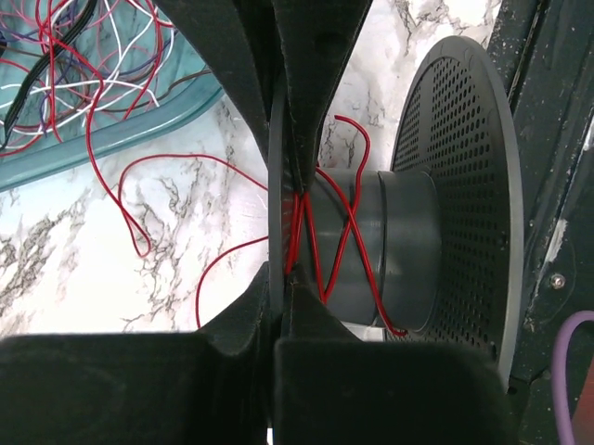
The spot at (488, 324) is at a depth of 109 mm.
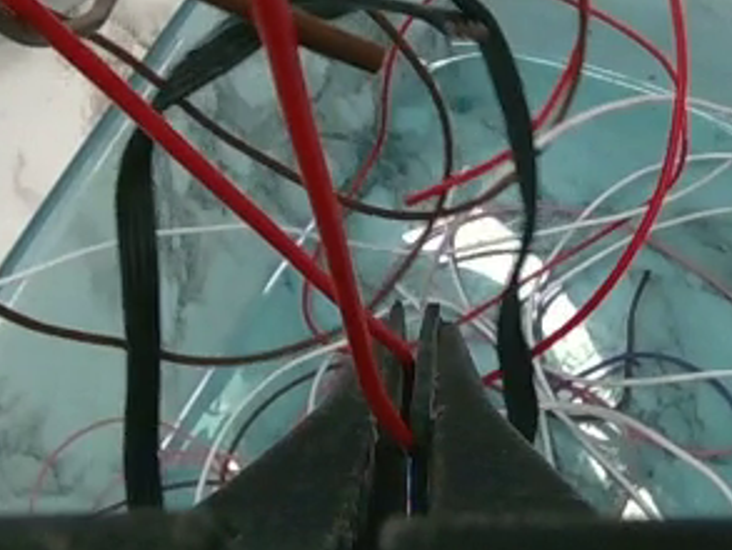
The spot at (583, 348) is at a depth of 321 mm.
